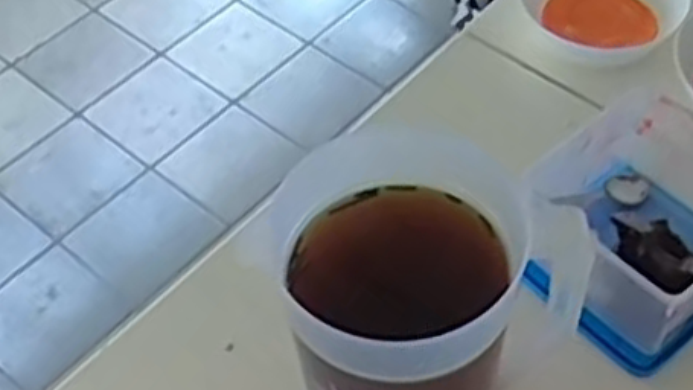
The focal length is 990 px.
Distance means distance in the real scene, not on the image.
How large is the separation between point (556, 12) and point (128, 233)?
110.2cm

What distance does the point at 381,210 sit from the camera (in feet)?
1.858

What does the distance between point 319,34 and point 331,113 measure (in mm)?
205

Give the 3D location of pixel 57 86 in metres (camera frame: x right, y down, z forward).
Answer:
(-0.590, -0.224, 2.068)

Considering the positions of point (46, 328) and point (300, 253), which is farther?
point (46, 328)

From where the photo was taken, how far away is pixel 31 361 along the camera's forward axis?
1.648 meters

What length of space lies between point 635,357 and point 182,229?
4.067 feet

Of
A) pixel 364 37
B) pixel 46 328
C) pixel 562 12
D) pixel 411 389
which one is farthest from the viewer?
pixel 364 37

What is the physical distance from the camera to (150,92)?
202.4 centimetres

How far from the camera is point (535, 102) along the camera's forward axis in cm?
85.9

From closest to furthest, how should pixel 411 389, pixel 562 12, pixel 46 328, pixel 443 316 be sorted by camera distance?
pixel 411 389
pixel 443 316
pixel 562 12
pixel 46 328

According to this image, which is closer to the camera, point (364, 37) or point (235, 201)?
point (235, 201)

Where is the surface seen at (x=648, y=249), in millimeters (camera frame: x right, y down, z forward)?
(211, 38, 681)

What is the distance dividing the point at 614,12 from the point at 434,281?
44.7cm

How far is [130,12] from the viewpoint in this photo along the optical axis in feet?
7.214

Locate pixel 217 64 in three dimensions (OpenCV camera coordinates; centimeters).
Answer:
(-26.6, -26.9, 205.5)

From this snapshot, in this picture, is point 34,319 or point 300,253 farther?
point 34,319

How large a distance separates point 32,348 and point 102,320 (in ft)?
0.379

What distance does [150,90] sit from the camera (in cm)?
202.7

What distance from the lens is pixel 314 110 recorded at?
6.611 feet

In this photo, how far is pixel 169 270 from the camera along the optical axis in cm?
175.8

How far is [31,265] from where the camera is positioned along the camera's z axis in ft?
5.790

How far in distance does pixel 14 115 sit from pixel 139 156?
30.3cm
